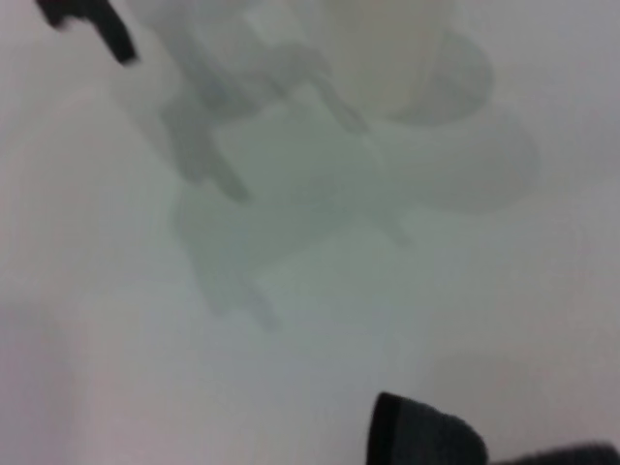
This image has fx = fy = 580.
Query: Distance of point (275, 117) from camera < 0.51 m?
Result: Yep
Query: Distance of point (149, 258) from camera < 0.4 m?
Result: Yep
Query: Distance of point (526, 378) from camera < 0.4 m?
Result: Yep
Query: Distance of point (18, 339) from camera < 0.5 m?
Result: Yep
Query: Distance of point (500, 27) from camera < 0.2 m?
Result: Nope
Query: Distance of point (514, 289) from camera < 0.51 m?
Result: Yep
